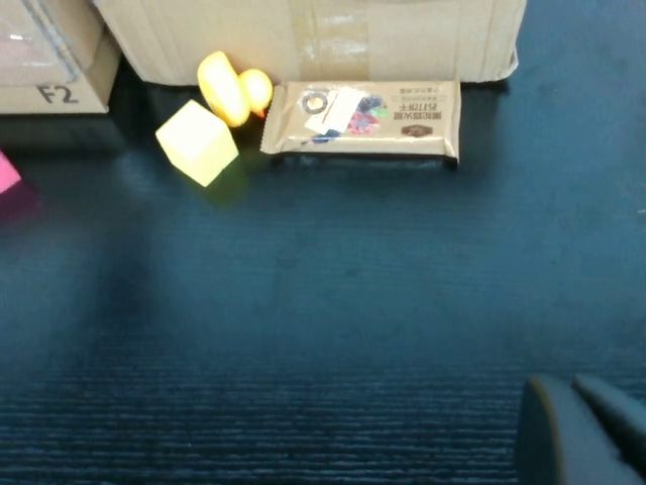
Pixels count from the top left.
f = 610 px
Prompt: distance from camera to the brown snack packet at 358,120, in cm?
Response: 42 cm, roughly.

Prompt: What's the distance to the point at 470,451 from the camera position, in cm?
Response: Looks like 33 cm.

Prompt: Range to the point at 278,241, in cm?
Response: I'd estimate 41 cm.

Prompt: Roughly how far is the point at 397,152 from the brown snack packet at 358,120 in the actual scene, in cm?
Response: My estimate is 3 cm.

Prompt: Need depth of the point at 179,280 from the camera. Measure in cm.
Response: About 40 cm.

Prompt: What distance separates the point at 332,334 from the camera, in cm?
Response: 37 cm.

